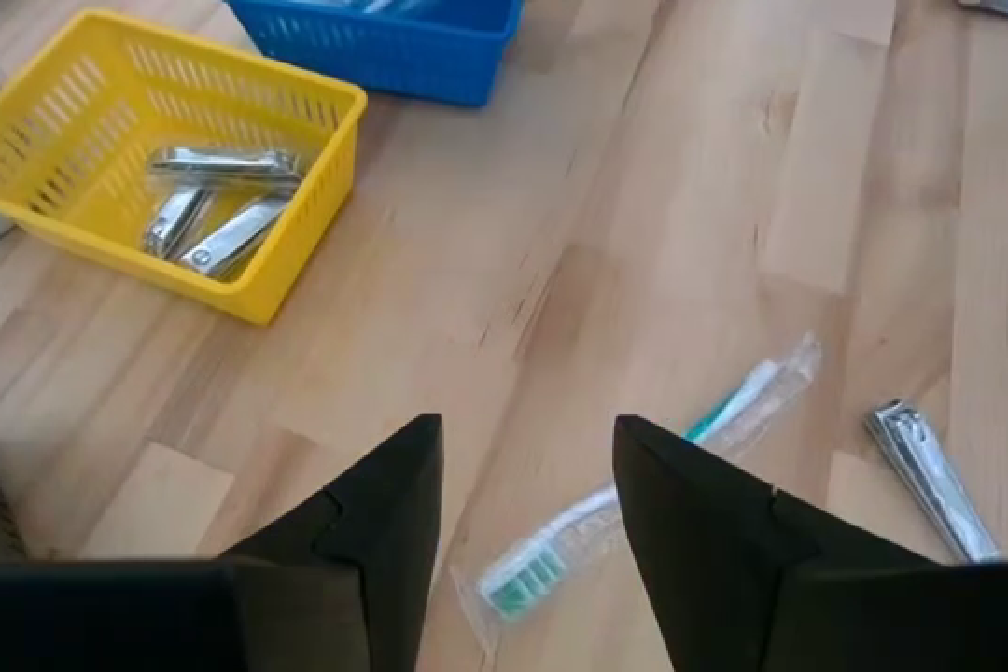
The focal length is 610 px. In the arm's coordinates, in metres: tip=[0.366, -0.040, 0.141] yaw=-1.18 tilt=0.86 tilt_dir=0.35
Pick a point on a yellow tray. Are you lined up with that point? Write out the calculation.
Yellow tray: pixel (129, 86)
Where the gripper would land, going straight down: (489, 569)
Offset right in the image ≈ -0.187 m
Offset up in the image ≈ 0.229 m
Image right, in the arm's axes = (cos(yaw), sin(yaw)) = (cos(-1.18), sin(-1.18)) = (0.381, -0.925)
Image up, in the arm's axes = (-sin(yaw), cos(yaw)) = (0.925, 0.381)
Move = offset right · image right + offset up · image up = -0.187 · (0.381, -0.925) + 0.229 · (0.925, 0.381) = (0.141, 0.260) m
New position = tip + move = (0.366, -0.040) + (0.141, 0.260) = (0.507, 0.220) m
Length of the move = √(0.141² + 0.260²) = 0.296 m
Lined up (within 0.02 m)? 0.296 ≥ 0.02, so no
